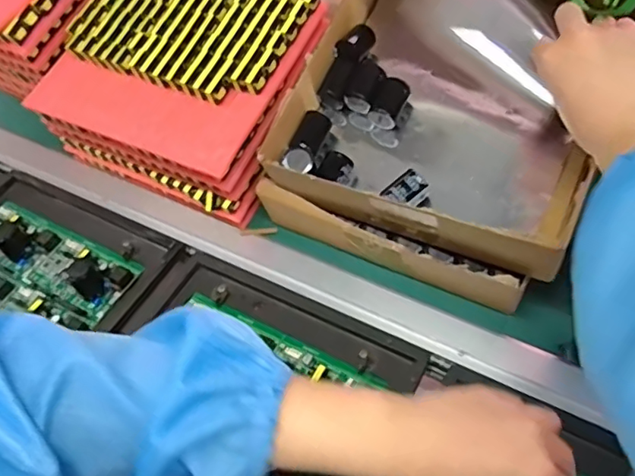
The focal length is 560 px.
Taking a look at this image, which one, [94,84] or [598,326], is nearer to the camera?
[598,326]

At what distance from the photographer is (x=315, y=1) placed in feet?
1.954

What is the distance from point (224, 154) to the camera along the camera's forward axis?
54.1cm

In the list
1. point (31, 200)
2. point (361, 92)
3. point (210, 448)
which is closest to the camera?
point (210, 448)

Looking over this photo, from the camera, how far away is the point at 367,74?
0.569 metres

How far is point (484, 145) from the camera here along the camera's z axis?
0.560m

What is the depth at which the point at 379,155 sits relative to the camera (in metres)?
0.571

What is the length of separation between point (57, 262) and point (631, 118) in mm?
569

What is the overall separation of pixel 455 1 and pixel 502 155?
21.4 cm

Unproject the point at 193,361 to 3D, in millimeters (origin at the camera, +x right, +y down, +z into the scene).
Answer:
(-73, 73, 328)

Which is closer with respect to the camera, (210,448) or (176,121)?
(210,448)

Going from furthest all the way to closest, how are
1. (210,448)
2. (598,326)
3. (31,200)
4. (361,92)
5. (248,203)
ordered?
(31,200) → (248,203) → (361,92) → (210,448) → (598,326)

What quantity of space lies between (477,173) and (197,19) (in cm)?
33.9

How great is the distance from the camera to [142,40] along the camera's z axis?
0.605 metres

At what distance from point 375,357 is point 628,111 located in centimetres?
29.6

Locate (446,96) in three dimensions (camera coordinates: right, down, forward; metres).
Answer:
(0.132, -0.145, 0.570)

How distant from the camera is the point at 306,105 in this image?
56.3 cm

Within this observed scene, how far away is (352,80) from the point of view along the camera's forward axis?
57.3cm

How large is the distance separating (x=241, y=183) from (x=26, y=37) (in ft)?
1.008

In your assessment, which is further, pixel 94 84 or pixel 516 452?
pixel 94 84

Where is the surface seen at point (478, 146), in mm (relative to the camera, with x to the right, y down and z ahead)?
(163, -93, 564)

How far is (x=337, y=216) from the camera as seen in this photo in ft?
1.766

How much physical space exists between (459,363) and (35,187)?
54.6 cm
